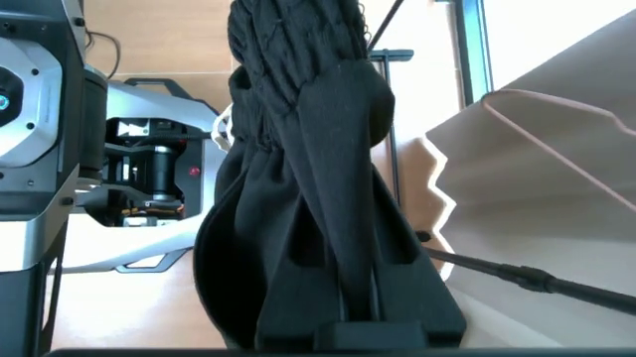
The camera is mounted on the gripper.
Query: Which sits closer to the camera, the point at [426, 144] or the point at [136, 292], in this frame?
Result: The point at [136, 292]
Query: From this vantage point, how far off is the point at [421, 168]? No need to be exact. Write numbers in words.
Result: One hundred twenty-eight centimetres
Query: Which would the camera see as farther away: the point at [98, 284] or the point at [396, 41]?
Result: The point at [396, 41]
Query: The point at [107, 306] — depth? No need to be exact. Write numbers in words.
Result: One hundred nine centimetres
